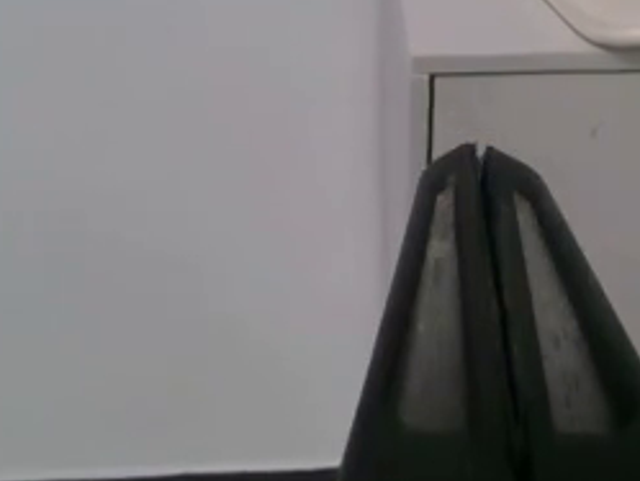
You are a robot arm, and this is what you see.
The z-distance from the camera to the cabinet seen at (623,227) is 40.6 cm.
The range from the camera to the spot at (214,47) is 62.5 cm.
The spot at (628,153) has a depth from the camera of 37.8 cm.
Relative to the camera, the spot at (320,322) is deeper than the spot at (263,27) by 17.4 cm.
Looking through the camera, the spot at (39,24) is about 61.5 cm away.
The estimated depth of the spot at (11,477) from the camera is 91.5 cm.
A straight line from the cabinet seen at (623,227) to the spot at (39,24) would be 43.5 cm long.
